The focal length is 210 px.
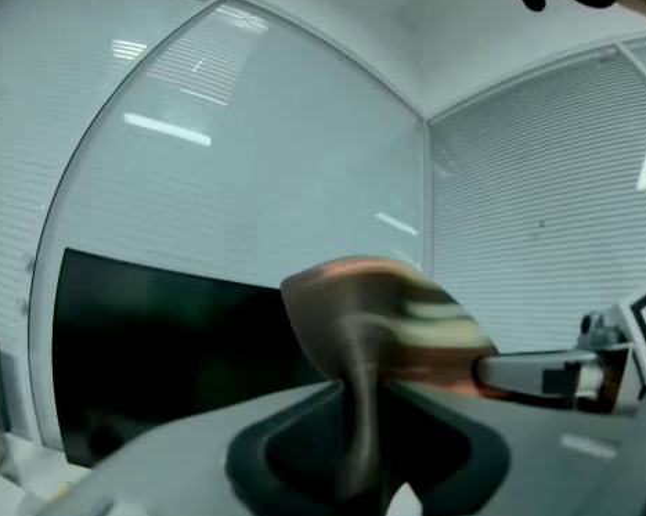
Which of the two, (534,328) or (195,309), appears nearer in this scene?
(195,309)

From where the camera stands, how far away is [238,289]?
1.104 feet

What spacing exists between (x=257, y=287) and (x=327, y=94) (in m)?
0.770

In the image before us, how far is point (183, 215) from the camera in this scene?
1.439 ft

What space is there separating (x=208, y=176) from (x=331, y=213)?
0.348 m

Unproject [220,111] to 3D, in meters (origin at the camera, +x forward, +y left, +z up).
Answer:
(0.507, 0.290, 0.407)

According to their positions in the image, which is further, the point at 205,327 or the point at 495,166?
the point at 495,166

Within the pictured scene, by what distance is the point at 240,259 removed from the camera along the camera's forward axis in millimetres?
487

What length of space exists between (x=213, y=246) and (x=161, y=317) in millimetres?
222

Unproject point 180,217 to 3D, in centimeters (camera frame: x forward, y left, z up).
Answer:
(43.5, 32.0, 9.4)

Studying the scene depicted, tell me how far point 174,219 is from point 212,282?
0.227 metres

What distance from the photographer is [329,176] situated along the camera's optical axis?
0.652 m

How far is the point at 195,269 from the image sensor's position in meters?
0.434

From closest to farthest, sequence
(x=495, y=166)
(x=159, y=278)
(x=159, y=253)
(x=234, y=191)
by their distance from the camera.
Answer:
1. (x=159, y=278)
2. (x=159, y=253)
3. (x=234, y=191)
4. (x=495, y=166)

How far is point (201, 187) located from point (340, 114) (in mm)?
574

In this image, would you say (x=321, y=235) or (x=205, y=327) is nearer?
(x=205, y=327)

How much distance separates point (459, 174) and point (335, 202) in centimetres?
62.5

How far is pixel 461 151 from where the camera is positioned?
817mm

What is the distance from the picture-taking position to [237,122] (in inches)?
20.75

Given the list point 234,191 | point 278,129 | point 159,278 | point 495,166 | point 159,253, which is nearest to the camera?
point 159,278

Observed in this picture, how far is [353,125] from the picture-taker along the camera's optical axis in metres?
0.748

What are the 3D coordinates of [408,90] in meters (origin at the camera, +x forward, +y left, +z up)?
(1.003, -0.464, 1.002)

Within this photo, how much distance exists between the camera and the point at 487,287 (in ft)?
1.958
